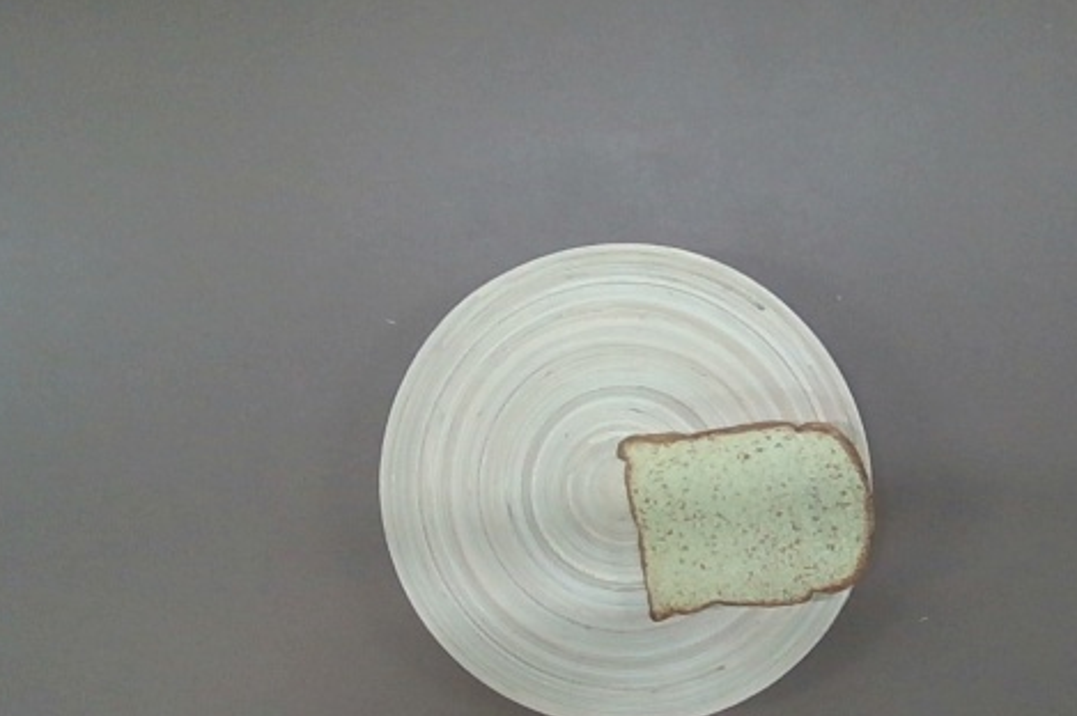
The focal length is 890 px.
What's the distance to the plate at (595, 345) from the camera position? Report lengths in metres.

0.540

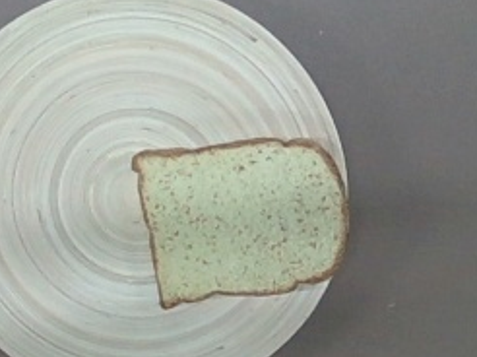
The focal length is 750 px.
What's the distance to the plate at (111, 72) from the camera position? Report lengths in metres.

0.529

